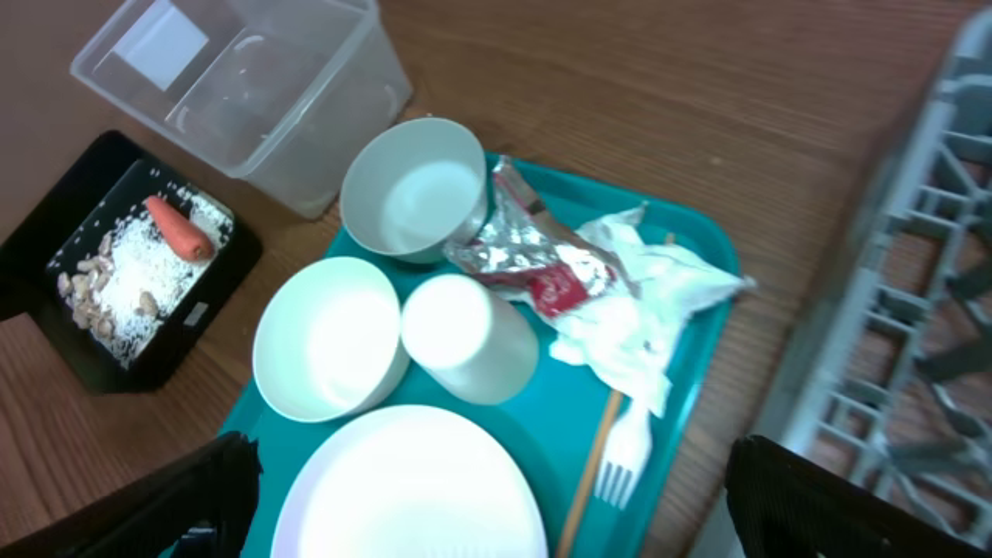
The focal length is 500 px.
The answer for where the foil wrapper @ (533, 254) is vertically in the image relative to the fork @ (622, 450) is up.
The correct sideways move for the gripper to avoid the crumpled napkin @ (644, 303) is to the left.
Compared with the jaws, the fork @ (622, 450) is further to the right in the image.
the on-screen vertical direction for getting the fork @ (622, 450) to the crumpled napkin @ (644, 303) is up
